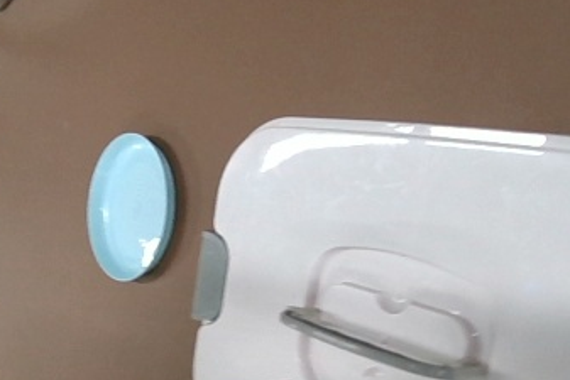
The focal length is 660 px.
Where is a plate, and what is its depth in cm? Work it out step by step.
Position in the image: (131, 191)
Opposite edges: (131, 134), (131, 279)
Size in pixels = 279 - 134 = 145 px
Real size ~ 17.9 cm
Depth = focal length * real size / size in pixels = 660 * 17.9 / 145 = 81.5 cm
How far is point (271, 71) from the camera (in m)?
0.662
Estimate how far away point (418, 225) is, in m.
0.353
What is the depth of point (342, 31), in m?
0.597
